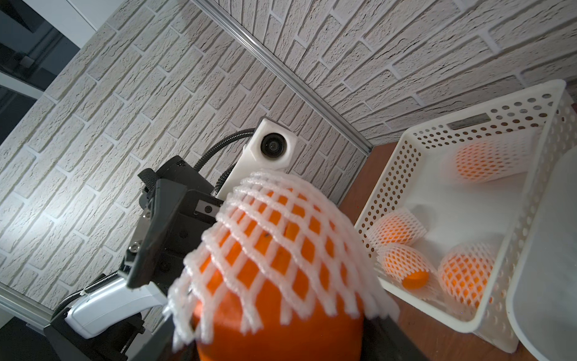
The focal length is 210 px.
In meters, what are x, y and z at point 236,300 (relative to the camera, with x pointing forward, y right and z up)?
(0.061, -0.015, -0.032)

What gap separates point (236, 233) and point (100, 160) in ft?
2.52

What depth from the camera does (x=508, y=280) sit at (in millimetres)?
238

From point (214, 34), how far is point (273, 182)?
812mm

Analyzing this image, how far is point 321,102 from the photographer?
0.78m

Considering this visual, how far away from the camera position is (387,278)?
362mm

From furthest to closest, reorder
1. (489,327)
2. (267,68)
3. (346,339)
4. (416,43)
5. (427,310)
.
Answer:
(267,68) → (416,43) → (427,310) → (489,327) → (346,339)

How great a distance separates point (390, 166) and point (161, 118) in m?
0.68

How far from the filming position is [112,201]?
610mm

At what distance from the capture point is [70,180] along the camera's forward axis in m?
0.58

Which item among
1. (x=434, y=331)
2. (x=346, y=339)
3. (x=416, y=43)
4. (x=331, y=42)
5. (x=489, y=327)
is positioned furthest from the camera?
(x=331, y=42)

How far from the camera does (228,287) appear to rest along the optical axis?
2.36 inches

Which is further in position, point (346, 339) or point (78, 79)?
point (78, 79)

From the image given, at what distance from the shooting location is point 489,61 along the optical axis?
385 mm

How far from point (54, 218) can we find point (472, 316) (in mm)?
944

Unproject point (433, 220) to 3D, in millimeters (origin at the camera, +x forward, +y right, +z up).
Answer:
(413, 275, -71)

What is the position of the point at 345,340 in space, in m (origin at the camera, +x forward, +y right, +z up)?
(0.062, 0.017, -0.043)

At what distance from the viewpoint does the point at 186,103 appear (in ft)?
2.20

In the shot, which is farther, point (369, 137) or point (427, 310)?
point (369, 137)

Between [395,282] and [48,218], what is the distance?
0.89 m

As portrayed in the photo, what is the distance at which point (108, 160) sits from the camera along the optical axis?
608mm

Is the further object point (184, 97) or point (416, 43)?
point (184, 97)

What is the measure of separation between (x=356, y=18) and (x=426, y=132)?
283mm
